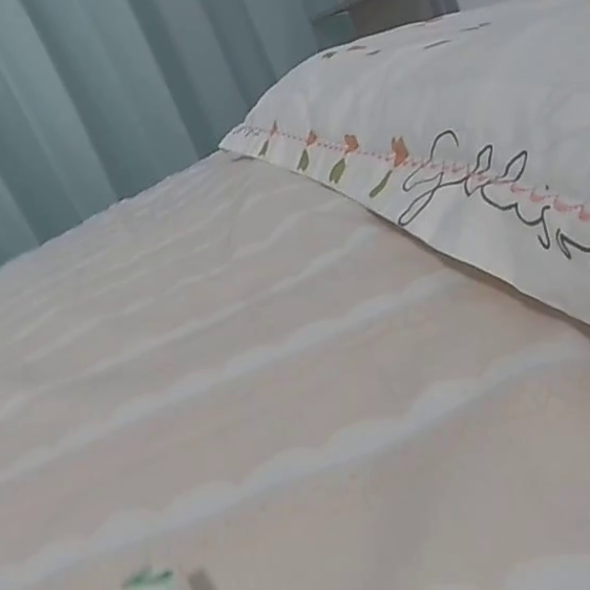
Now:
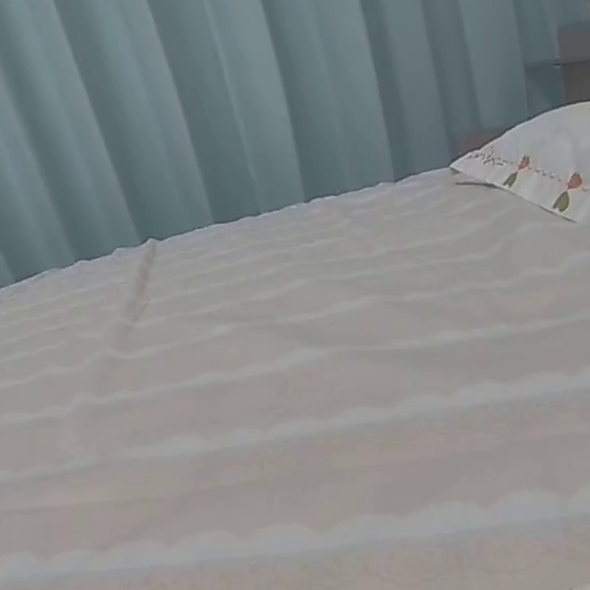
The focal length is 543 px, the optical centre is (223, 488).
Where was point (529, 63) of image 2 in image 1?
[314, 16]
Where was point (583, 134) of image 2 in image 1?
[312, 86]
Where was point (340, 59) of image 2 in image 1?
[124, 59]
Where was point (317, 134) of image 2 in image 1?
[118, 138]
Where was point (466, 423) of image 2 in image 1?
[107, 447]
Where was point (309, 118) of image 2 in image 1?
[106, 123]
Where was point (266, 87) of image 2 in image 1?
[57, 104]
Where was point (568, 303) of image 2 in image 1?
[258, 280]
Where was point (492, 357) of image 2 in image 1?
[162, 363]
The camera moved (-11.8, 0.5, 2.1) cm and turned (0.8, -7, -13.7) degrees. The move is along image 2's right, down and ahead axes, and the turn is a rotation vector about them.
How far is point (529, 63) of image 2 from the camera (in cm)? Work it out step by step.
Match in image 1: (314, 16)
Lens distortion: too large to triangulate
Estimated depth ≈ 89.9 cm
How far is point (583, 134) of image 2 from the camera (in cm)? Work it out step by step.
Match in image 1: (312, 86)
Lens distortion: too large to triangulate
Estimated depth ≈ 39.8 cm
